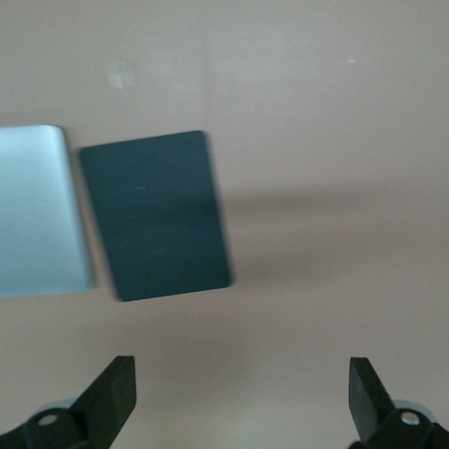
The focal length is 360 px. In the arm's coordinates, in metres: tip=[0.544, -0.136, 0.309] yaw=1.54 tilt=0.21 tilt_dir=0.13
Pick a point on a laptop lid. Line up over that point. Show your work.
Laptop lid: at (24, 248)
Where the gripper would land: (248, 205)
Gap right in the image ≈ -0.287 m
Gap up in the image ≈ -0.044 m
Image right, in the arm's axes = (cos(yaw), sin(yaw)) = (cos(1.54), sin(1.54)) = (0.031, 1.000)
Image up, in the arm's axes = (-sin(yaw), cos(yaw)) = (-1.000, 0.031)
Move = gap right * image right + gap up * image up = -0.287 * (0.031, 1.000) + (-0.044) * (-1.000, 0.031) = (0.035, -0.288) m
New position = tip + move = (0.544, -0.136) + (0.035, -0.288) = (0.579, -0.424) m
Distance to move = sqrt(0.035^2 + (-0.288)^2) = 0.290 m
Already lined up (within 0.02 m)? 0.290 >= 0.02, so no
